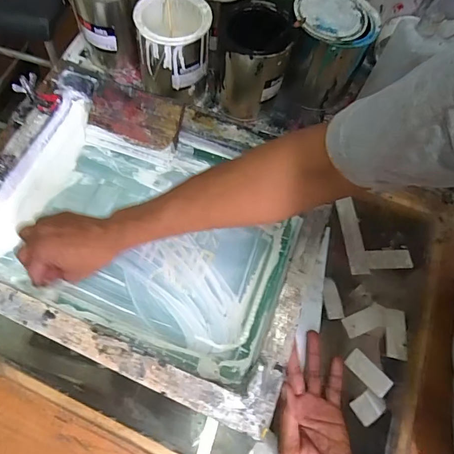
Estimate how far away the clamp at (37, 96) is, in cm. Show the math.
Edge pixels: (19, 77), (57, 106)
Actual span ~ 7.1 cm
Apparent span = sqrt((57 - 19)**2 + (106 - 77)**2) = 48 px
Focal length ~ 390 px
Depth = focal length * actual span / apparent span = 390 * 7.1 / 48 = 57.7 cm
